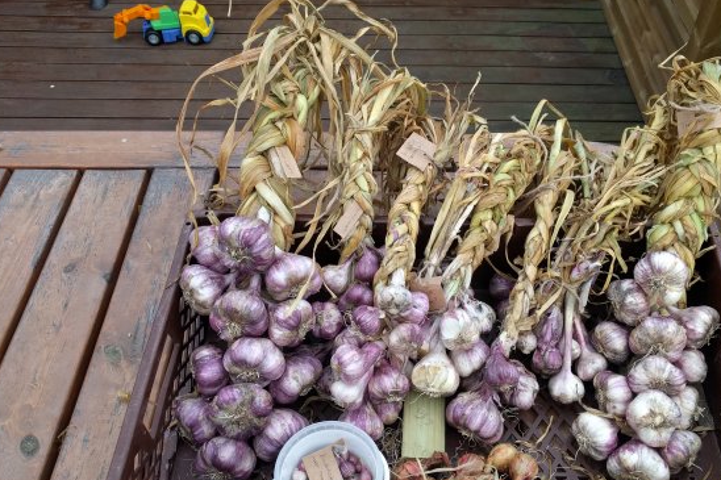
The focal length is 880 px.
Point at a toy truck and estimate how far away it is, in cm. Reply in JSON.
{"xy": [169, 23], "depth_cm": 195.6}
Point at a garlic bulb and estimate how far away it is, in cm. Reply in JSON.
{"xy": [637, 466], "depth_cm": 92.2}
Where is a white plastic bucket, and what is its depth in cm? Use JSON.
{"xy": [316, 443], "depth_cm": 87.3}
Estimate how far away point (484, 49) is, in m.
2.060
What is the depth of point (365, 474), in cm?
86.0
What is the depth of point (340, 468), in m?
0.859
